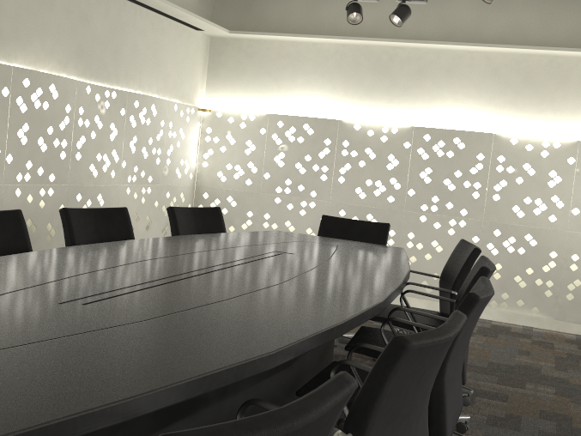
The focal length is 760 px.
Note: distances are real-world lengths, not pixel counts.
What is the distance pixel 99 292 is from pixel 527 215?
4.14m

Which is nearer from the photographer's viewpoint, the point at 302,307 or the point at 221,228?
the point at 302,307

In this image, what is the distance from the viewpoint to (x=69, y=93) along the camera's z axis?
462cm

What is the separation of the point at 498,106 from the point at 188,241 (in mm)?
3246

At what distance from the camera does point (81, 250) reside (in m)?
2.80

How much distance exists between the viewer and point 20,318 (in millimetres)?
1695

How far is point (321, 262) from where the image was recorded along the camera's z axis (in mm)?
3166

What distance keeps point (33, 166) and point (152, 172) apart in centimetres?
140

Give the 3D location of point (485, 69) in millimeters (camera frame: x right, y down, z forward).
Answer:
(1477, -1129, 5754)

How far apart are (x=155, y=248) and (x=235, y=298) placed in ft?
3.10

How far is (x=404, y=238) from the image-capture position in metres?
5.87

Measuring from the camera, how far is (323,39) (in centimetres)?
594

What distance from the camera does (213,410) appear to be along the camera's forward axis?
205 centimetres

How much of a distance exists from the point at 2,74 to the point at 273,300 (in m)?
2.58

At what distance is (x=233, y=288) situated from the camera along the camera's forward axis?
234 centimetres

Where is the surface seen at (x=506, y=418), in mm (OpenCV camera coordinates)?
(984, 911, 3473)

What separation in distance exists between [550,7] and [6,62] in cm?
382

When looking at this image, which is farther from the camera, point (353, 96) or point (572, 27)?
point (353, 96)

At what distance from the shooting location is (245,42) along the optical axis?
251 inches

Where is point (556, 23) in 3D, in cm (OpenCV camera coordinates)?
(196, -143, 558)

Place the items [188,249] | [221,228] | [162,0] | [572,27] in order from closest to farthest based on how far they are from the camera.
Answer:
[188,249]
[221,228]
[162,0]
[572,27]

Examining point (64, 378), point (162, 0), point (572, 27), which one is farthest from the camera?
point (572, 27)

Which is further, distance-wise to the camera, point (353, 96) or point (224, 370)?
point (353, 96)
